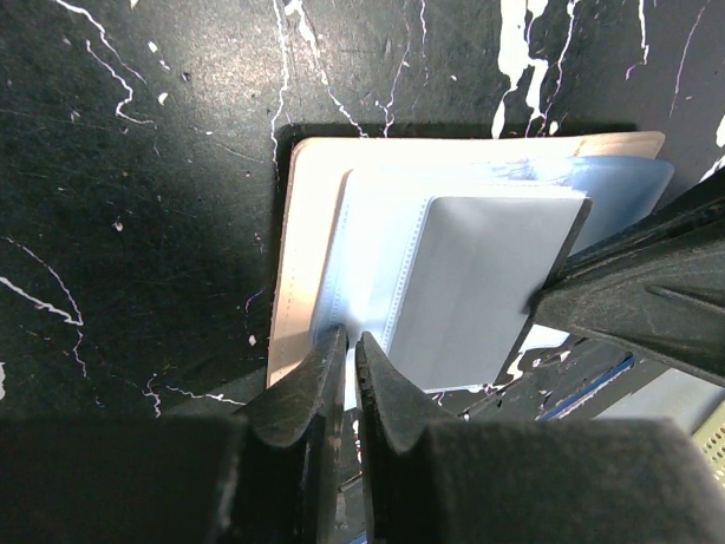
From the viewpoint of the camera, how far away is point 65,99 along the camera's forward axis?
8.2 centimetres

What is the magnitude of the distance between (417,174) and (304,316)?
0.05 meters

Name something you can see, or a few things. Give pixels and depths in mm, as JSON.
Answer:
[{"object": "blue-grey credit card", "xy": [487, 287], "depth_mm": 159}]

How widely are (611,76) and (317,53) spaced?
0.11 metres

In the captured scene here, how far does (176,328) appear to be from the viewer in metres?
0.12

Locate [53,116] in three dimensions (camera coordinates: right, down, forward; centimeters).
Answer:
(-5.6, -2.8, 8.3)

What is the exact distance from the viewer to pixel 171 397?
13.3cm

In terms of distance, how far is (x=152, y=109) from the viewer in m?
0.09

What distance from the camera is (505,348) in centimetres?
18.4

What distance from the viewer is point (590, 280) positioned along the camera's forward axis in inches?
5.86

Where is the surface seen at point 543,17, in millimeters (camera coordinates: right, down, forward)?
(50, -71, 129)

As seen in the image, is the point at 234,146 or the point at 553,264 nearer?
the point at 234,146

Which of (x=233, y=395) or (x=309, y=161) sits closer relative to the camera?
(x=309, y=161)

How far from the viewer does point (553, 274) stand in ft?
0.52

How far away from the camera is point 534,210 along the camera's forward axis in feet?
0.47

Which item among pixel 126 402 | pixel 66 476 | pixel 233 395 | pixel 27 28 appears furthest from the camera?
pixel 233 395

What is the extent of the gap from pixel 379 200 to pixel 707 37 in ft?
0.49
